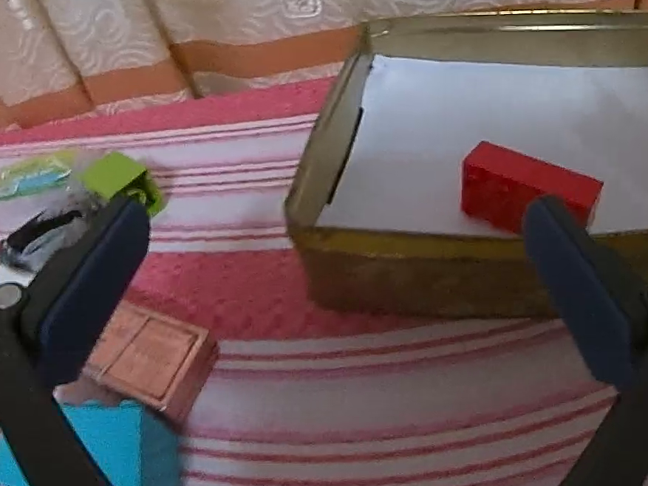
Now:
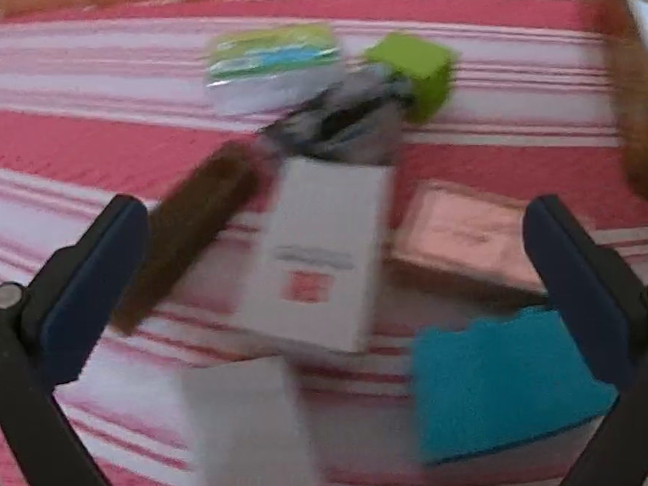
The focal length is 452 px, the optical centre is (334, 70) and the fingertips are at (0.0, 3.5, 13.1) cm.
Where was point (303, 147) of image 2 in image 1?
[10, 258]
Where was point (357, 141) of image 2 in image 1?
[36, 255]
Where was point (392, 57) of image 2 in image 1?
[89, 177]
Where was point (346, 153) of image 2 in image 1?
[31, 264]
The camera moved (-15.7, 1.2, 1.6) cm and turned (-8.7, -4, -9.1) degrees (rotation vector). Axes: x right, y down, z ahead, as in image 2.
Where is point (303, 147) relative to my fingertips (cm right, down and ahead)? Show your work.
Same point in image 1: (10, 258)
Lens distortion: too large to triangulate
Depth ~ 18.4 cm
Right of the camera = (x - centre x) * depth / focal length = (303 - 334) * 18.4 / 452 = -1.3 cm
Down from the camera = (y - centre y) * depth / focal length = (147 - 70) * 18.4 / 452 = 3.1 cm
From the fingertips = (right, down, depth) - fingertips = (-1.3, 3.1, 18.4) - (0.0, 3.5, 13.1) = (-1.3, -0.4, 5.3) cm
Between the fingers? no
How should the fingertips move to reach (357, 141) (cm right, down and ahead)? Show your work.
Same point in image 1: (36, 255)
Lens distortion: too large to triangulate
Depth ~ 18.4 cm
Right of the camera = (x - centre x) * depth / focal length = (357 - 334) * 18.4 / 452 = 0.9 cm
Down from the camera = (y - centre y) * depth / focal length = (141 - 70) * 18.4 / 452 = 2.9 cm
From the fingertips = (right, down, depth) - fingertips = (0.9, 2.9, 18.4) - (0.0, 3.5, 13.1) = (0.9, -0.6, 5.3) cm
Between the fingers? no
